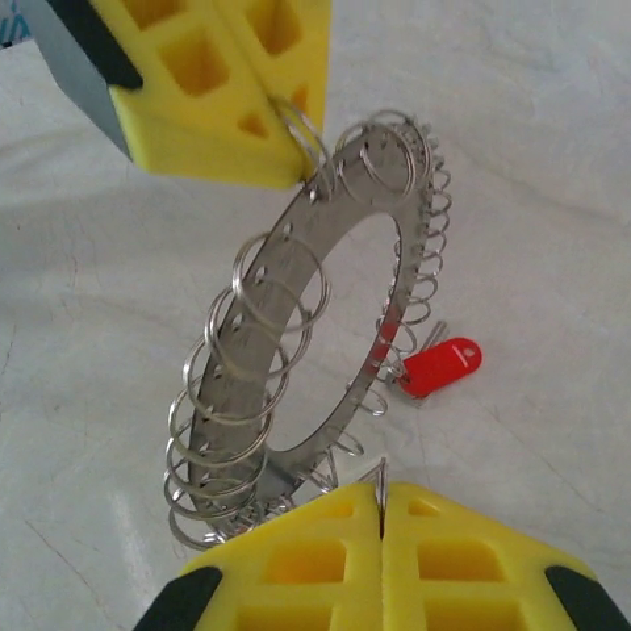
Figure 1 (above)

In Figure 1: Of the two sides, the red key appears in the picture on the right.
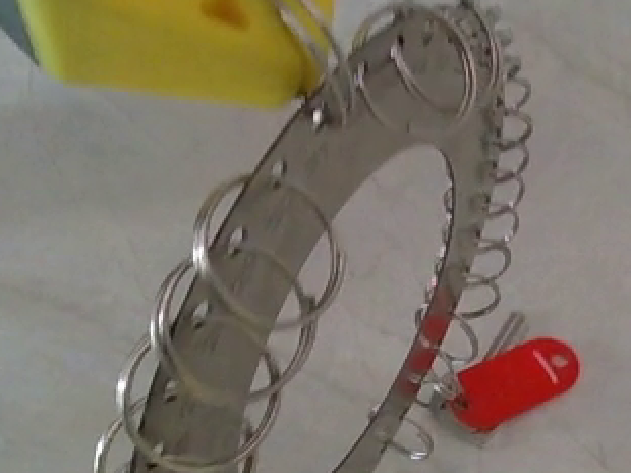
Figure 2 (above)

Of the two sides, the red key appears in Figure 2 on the right.
